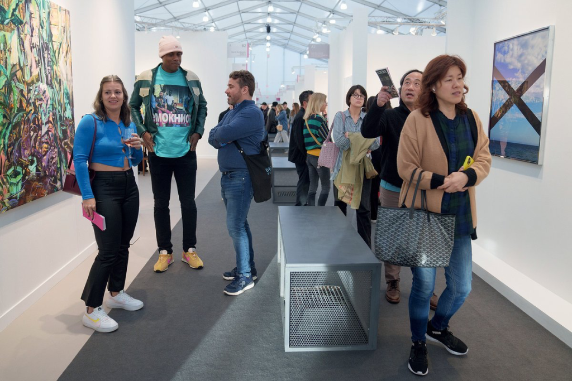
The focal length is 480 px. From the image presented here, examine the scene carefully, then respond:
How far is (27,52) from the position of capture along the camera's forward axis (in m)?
3.07

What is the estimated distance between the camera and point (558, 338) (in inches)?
111

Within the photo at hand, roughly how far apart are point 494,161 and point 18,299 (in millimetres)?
3813

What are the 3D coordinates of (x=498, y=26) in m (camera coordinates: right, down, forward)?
(1.82, -1.41, 4.10)

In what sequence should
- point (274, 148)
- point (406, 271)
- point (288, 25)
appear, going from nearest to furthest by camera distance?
point (406, 271) → point (274, 148) → point (288, 25)

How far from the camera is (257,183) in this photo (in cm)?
329

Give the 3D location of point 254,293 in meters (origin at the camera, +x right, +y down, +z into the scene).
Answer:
(-0.23, 0.75, 3.50)

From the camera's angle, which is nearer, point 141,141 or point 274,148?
point 141,141

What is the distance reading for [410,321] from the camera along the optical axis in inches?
95.6

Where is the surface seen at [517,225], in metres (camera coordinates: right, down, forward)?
(1.83, 0.27, 3.78)

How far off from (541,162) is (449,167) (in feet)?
5.42

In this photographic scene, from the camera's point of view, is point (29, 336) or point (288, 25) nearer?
point (29, 336)

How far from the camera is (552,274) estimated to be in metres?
3.30

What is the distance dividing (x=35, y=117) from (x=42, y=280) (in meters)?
1.14

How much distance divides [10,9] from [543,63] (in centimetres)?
351

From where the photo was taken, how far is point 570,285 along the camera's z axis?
10.2 ft

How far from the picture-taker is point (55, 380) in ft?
7.60

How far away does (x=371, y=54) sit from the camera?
13078mm

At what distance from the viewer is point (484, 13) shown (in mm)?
4371

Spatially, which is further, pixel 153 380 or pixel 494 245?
pixel 494 245

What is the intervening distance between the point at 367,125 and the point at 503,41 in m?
1.98

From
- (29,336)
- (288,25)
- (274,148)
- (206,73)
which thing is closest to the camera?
(29,336)

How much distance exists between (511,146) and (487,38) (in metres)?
1.11
